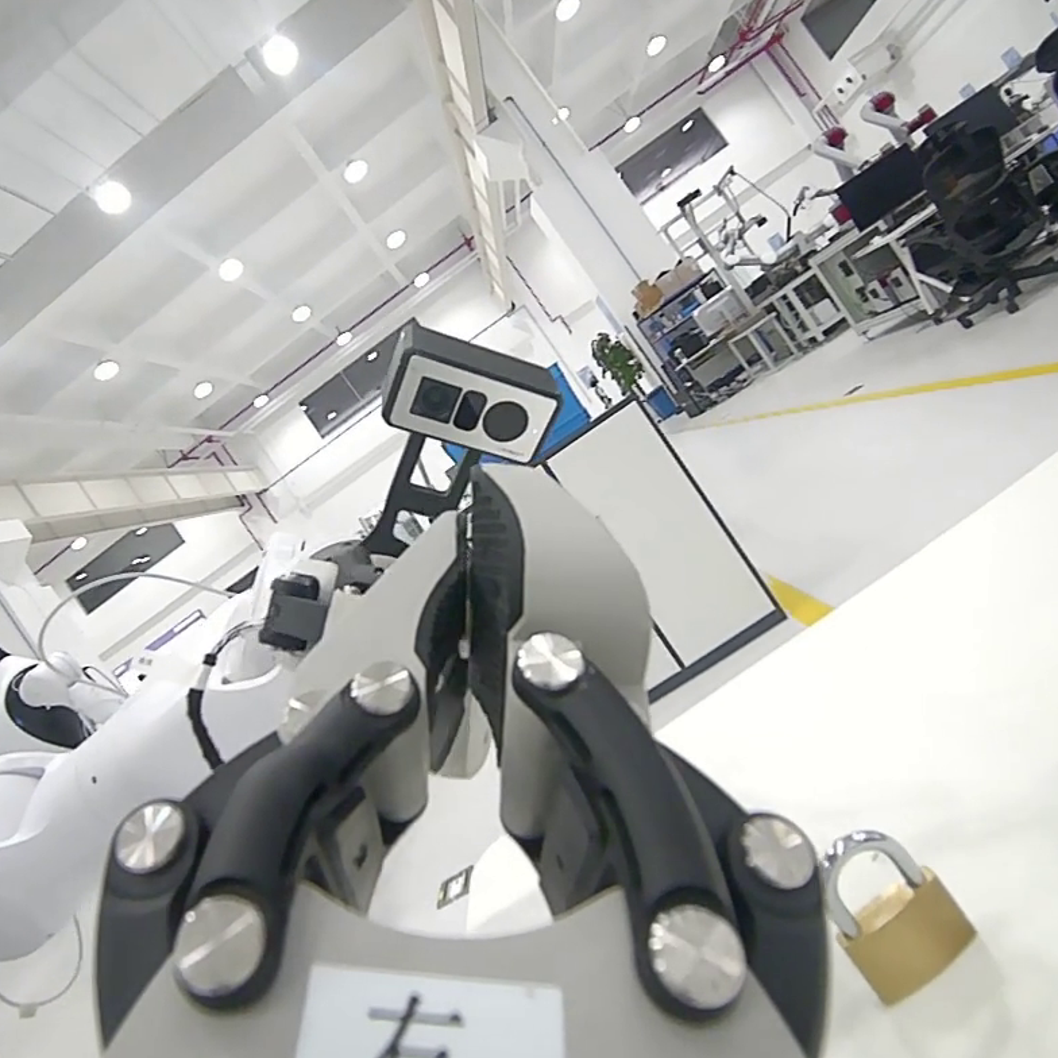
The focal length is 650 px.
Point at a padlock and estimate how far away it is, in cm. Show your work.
Pixel: (907, 935)
Edges: (836, 840), (936, 976)
Size in pixels = sqrt((936 - 836)^2 + (976 - 840)^2) = 169 px
Real size ≈ 6.2 cm
Distance = focal length * real size / size in pixels = 650 * 6.2 / 169 = 23.8 cm
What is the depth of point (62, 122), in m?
2.923
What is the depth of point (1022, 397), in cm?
239.8
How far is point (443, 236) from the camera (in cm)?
618.5
